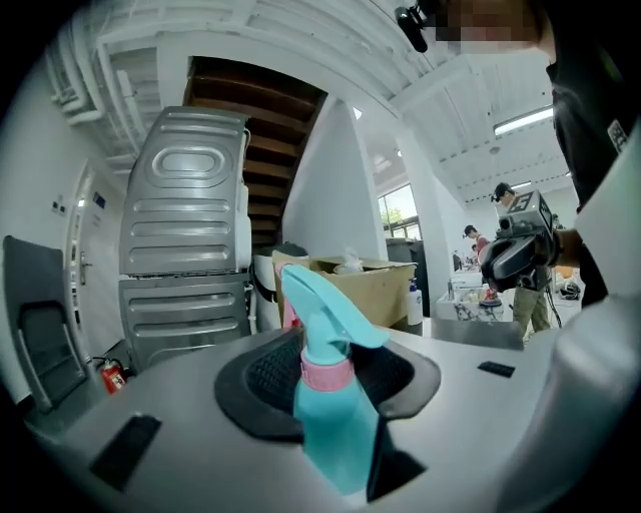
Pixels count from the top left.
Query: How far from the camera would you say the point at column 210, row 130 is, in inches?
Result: approximately 19.6 inches
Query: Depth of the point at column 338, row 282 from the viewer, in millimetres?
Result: approximately 472 millimetres
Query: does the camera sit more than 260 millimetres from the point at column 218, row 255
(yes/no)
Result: yes
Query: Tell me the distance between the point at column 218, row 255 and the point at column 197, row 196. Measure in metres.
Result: approximately 0.255 metres
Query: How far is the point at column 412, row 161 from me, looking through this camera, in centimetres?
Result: approximately 145.2 centimetres
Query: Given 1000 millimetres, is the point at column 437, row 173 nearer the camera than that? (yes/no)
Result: no
